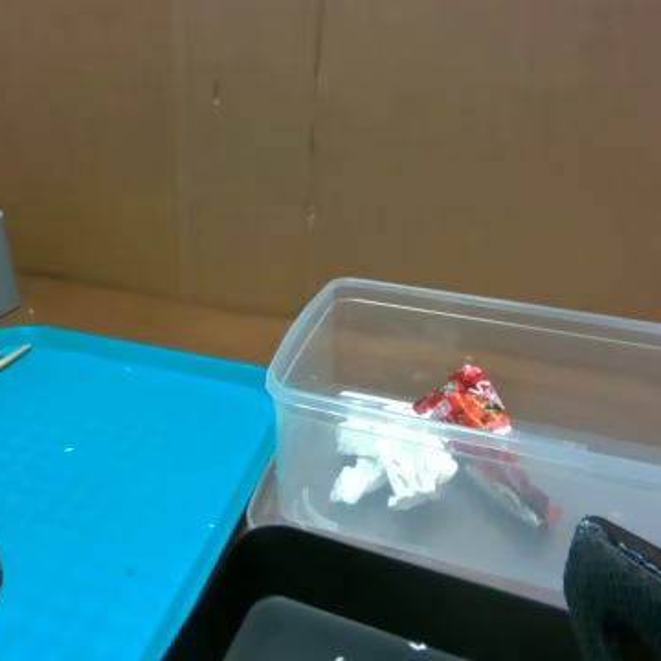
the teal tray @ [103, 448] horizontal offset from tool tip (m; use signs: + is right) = -0.126
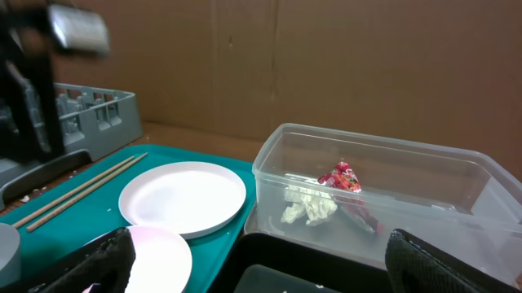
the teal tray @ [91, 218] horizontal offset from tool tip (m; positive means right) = -0.235
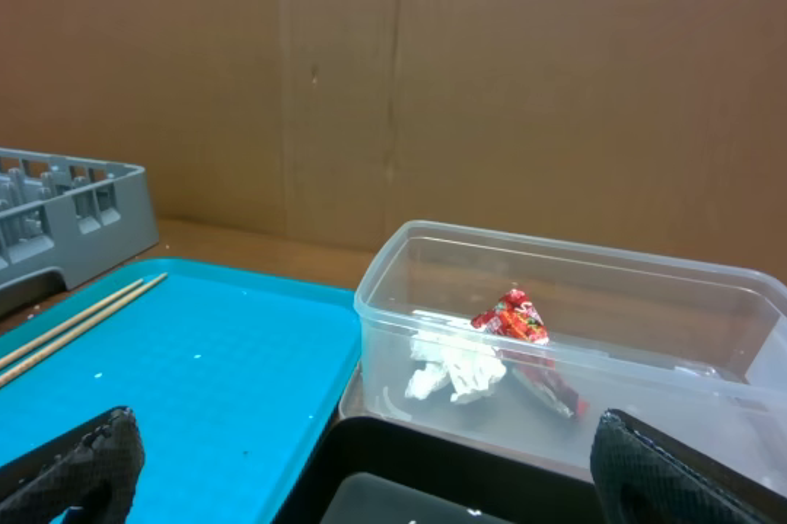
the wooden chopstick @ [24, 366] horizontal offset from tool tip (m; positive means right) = -0.281
